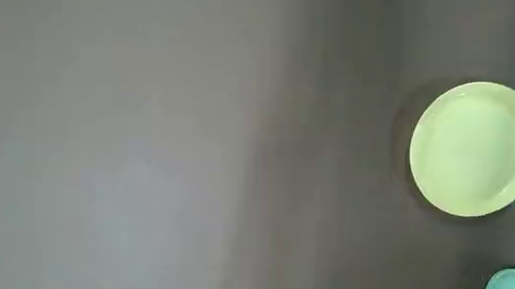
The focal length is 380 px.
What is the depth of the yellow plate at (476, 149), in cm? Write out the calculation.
Real size ≈ 18.7 cm
Edges: (476, 82), (476, 216)
Apparent size = 216 − 82 = 134 px
Depth = focal length × real size / apparent size = 380 × 18.7 / 134 = 53.0 cm
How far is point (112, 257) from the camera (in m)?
0.549
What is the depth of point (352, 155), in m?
0.535
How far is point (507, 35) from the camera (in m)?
0.516
